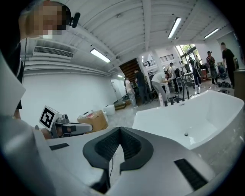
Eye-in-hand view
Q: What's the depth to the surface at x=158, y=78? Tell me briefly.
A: It's 187 cm away.
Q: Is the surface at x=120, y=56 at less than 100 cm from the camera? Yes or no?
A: no
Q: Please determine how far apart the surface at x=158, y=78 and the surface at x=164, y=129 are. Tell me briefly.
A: My estimate is 202 cm.
